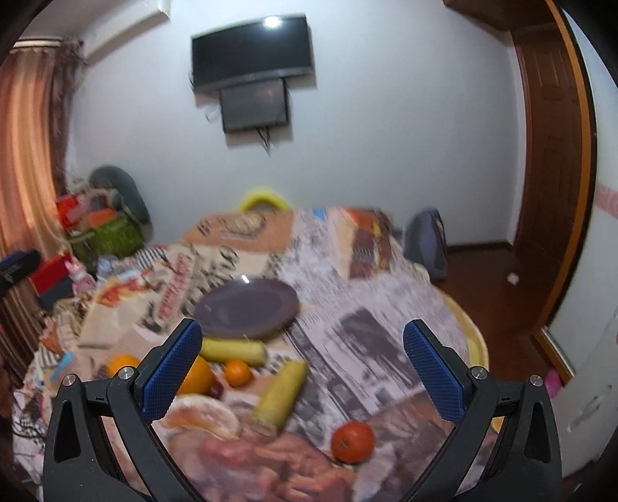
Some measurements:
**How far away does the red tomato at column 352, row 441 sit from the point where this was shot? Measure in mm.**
178 mm

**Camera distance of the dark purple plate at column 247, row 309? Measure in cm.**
41.9 cm

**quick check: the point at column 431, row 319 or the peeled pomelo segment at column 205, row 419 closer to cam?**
The peeled pomelo segment at column 205, row 419

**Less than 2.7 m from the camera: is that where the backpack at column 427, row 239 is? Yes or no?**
Yes

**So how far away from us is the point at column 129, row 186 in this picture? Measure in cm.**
128.7 cm

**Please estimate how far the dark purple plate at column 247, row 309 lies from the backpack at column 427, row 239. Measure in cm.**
126.3 cm

